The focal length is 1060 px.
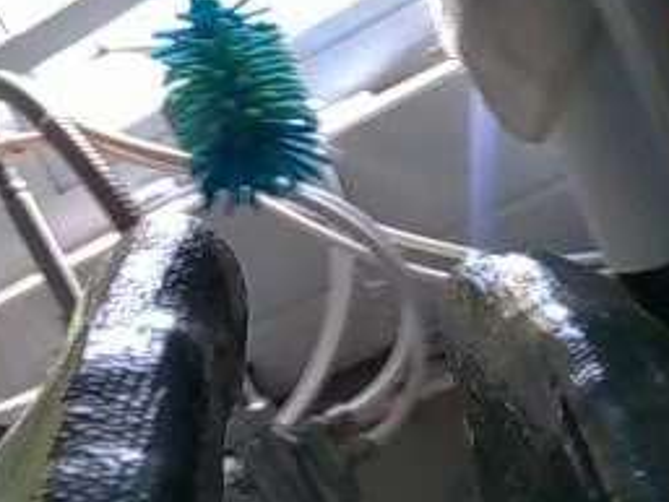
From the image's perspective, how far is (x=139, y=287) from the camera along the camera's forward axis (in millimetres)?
77

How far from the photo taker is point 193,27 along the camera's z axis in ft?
1.379

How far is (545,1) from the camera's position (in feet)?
1.259

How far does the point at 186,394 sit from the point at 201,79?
356mm

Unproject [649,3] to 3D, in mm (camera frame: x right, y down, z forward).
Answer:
(85, -67, 287)

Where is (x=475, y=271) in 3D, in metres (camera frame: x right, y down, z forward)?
(0.013, 0.002, 0.098)

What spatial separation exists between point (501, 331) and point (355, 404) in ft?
1.180

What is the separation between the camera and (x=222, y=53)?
415 mm

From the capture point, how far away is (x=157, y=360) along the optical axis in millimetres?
69

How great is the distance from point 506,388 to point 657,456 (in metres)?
0.021

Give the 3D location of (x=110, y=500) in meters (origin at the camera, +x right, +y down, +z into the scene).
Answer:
(-0.013, 0.015, 0.060)

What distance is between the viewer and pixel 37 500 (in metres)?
0.059

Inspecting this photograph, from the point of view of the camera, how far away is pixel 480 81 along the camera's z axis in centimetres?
39.7

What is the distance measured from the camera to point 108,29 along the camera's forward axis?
23.99 inches

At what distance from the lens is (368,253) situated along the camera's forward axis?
0.471 metres
